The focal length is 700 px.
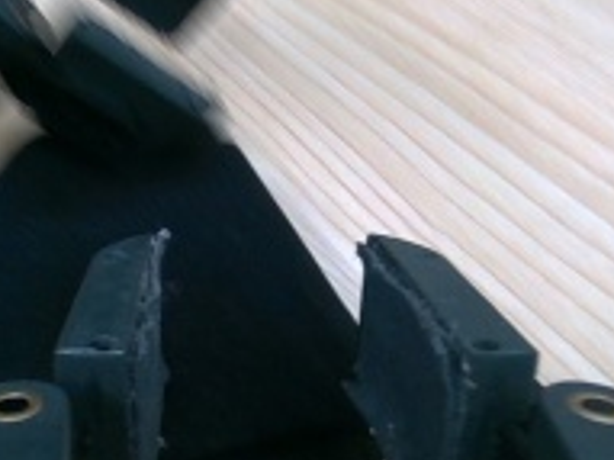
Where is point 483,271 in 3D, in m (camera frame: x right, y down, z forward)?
(0.041, 0.010, 0.175)

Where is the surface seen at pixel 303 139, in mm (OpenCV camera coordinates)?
(-2, -26, 205)

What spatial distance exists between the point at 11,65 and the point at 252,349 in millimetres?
71

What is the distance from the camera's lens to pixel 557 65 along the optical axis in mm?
225

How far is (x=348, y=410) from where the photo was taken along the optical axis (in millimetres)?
132

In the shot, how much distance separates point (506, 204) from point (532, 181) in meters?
0.011

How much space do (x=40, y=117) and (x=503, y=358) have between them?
0.106m

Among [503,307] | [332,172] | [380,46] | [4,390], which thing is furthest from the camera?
[380,46]

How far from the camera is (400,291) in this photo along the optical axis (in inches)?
3.54

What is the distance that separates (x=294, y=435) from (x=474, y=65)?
0.143 m

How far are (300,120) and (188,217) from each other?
0.062m

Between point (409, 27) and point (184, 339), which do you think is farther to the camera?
point (409, 27)

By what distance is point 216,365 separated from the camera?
0.136m

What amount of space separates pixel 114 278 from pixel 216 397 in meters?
0.051

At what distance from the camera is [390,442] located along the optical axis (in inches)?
3.71

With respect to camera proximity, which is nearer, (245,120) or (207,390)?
(207,390)

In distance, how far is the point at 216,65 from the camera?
0.750 ft

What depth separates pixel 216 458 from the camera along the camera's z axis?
122 millimetres

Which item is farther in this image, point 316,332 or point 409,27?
point 409,27

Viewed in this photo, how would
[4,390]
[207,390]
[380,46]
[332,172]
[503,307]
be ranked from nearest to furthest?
[4,390]
[207,390]
[503,307]
[332,172]
[380,46]

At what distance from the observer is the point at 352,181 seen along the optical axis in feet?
0.637

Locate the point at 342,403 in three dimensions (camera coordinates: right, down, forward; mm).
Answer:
(6, 33, 132)

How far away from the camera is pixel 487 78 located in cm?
22.1
